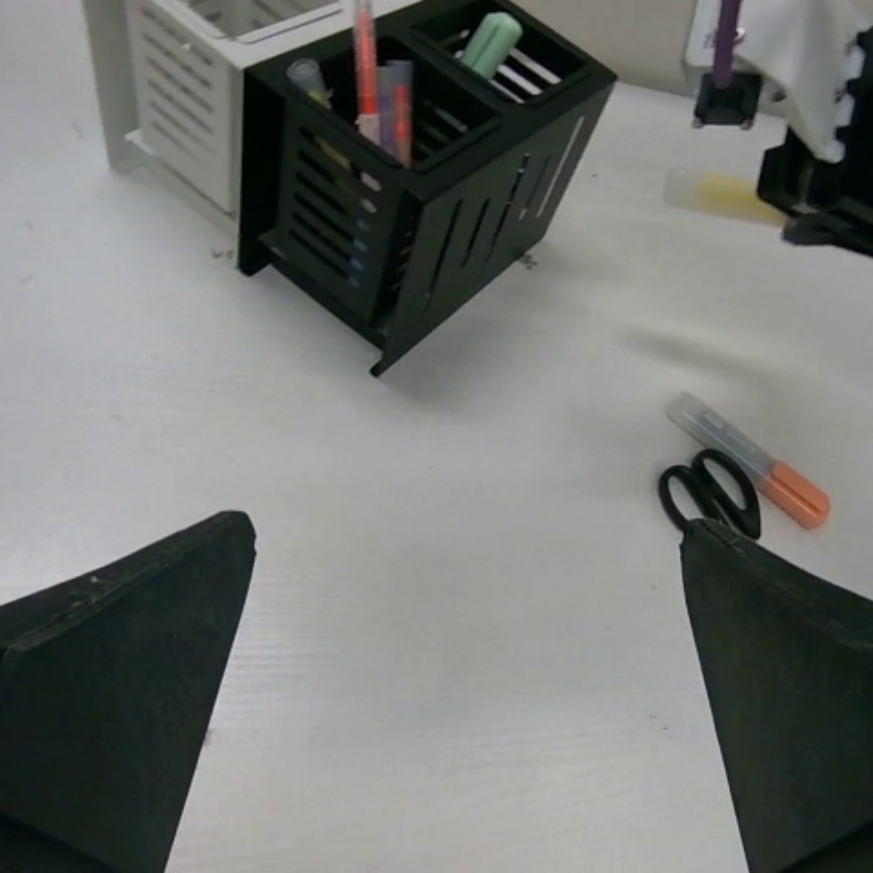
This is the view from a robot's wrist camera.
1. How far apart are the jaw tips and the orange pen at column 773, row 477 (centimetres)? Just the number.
34.2
